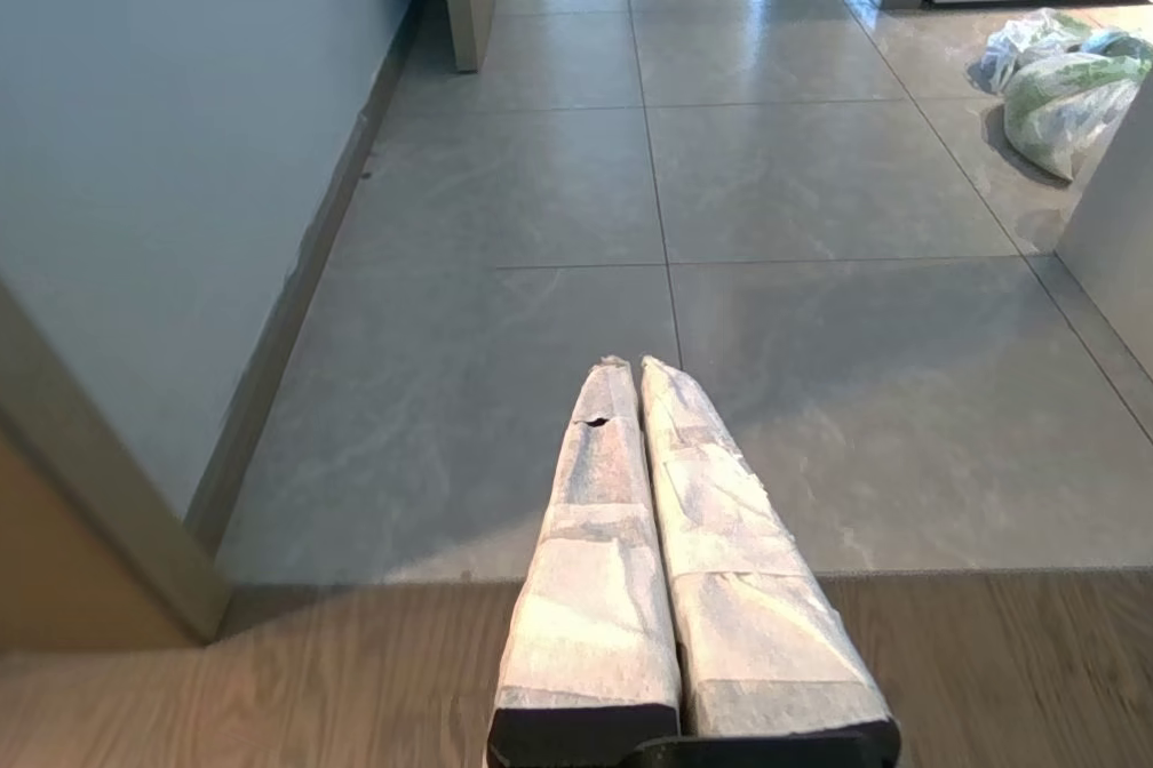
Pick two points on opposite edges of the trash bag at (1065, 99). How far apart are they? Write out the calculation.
Physical size ≈ 24.4 cm
Opposite edges: (1029, 158), (1094, 54)
Size in the image = √((1094 − 1029)² + (158 − 54)²) = 123 px
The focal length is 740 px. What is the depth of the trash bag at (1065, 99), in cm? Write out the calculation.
Depth = focal length × physical size / size in the image = 740 × 24.4 / 123 = 146.8 cm
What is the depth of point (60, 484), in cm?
61.6
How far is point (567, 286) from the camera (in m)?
1.255
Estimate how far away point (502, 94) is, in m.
1.774
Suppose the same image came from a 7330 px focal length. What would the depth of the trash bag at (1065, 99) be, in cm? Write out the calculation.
Depth = focal length × physical size / size in the image = 7330 × 24.4 / 123 = 1454.1 cm
